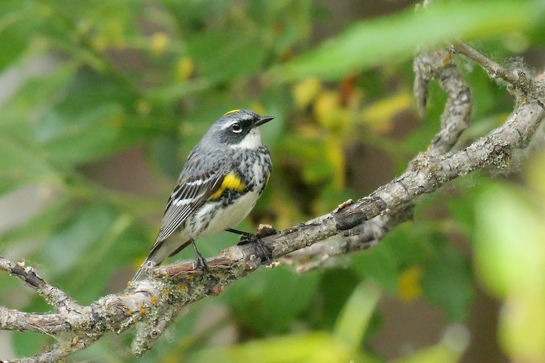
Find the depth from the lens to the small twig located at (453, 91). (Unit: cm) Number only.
62.1
